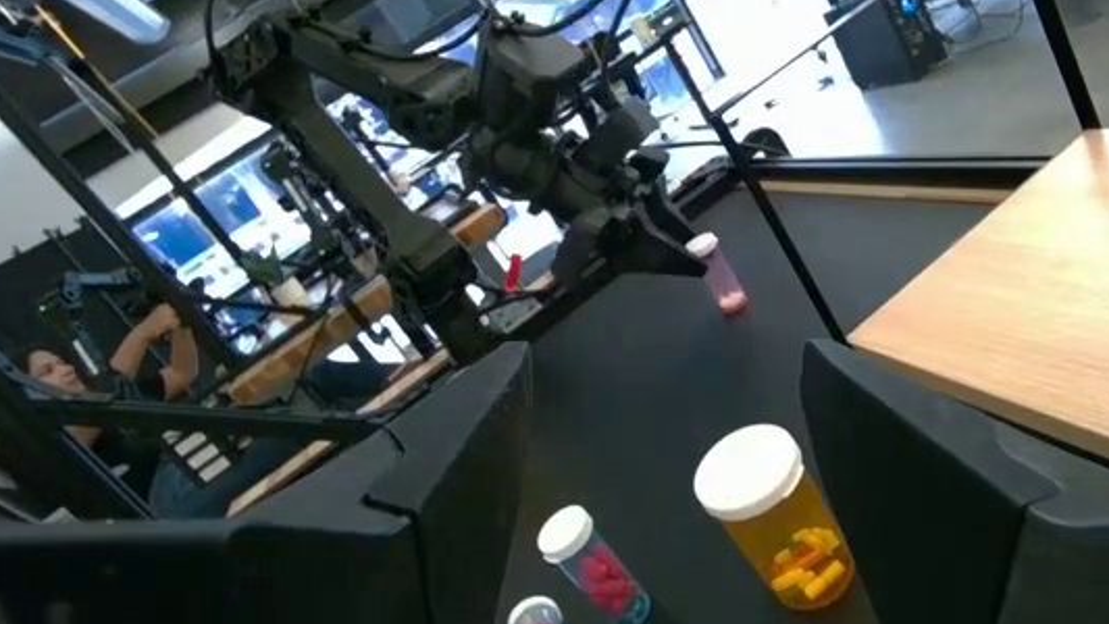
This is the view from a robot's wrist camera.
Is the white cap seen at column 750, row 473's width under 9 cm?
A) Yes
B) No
A
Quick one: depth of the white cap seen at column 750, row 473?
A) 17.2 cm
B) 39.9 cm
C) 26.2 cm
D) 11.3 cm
C
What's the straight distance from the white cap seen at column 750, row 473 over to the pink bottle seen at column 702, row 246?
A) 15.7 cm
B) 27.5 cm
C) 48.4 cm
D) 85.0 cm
B
